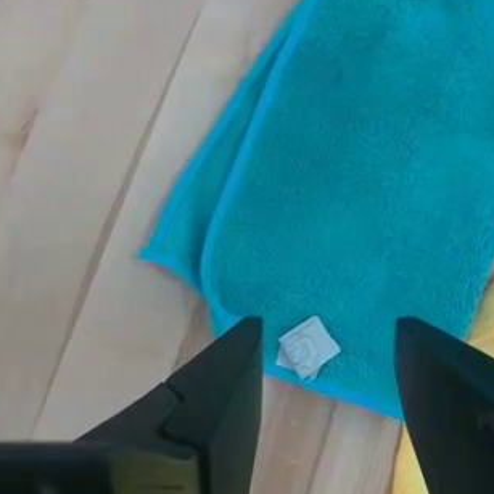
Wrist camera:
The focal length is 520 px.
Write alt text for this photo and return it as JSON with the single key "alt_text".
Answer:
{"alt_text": "A folded blue cloth with a small white tag lies on a light wooden surface, with dark gripper fingers at the bottom of the view."}
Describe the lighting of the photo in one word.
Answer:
Bright
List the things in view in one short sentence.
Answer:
A blue cloth with a small white tag, a wooden surface, part of something yellow, and black gripper fingers are in view.
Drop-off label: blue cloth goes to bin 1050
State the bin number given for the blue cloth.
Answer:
Bin 1050
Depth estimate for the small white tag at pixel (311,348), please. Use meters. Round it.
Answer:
0.23
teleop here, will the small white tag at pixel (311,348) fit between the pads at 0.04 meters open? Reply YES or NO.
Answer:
YES.
